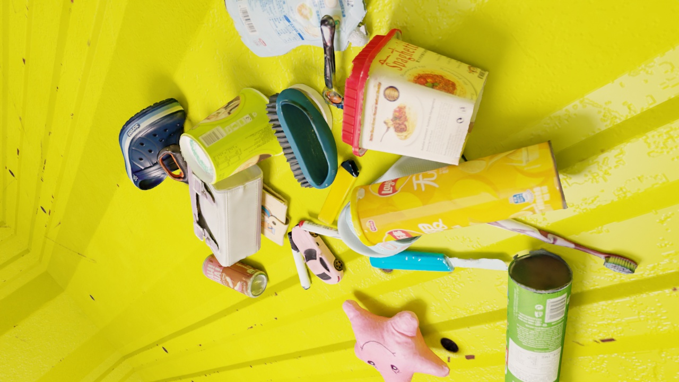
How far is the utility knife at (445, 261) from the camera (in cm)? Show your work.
Edges: (369, 259), (506, 264)
Real span parallel to the image plane ≈ 19.1 cm
Apparent span = √((506 - 369)² + (264 - 259)²) = 137 px
Focal length ≈ 490 px
Distance = focal length × real span / apparent span = 490 × 19.1 / 137 = 68.3 cm
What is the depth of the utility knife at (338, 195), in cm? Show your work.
Edges: (353, 160), (324, 223)
Real span parallel to the image plane ≈ 10.3 cm
Apparent span = √((353 - 324)² + (223 - 160)²) = 69 px
Distance = focal length × real span / apparent span = 490 × 10.3 / 69 = 73.1 cm
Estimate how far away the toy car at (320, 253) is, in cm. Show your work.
Edges: (294, 226), (309, 287)
Real span parallel to the image plane ≈ 10.6 cm
Apparent span = √((309 - 294)² + (287 - 226)²) = 63 px
Distance = focal length × real span / apparent span = 490 × 10.6 / 63 = 82.4 cm
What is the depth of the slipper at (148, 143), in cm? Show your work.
Edges: (173, 98), (141, 189)
Real span parallel to the image plane ≈ 17.9 cm
Apparent span = √((173 - 141)² + (189 - 98)²) = 96 px
Distance = focal length × real span / apparent span = 490 × 17.9 / 96 = 91.4 cm
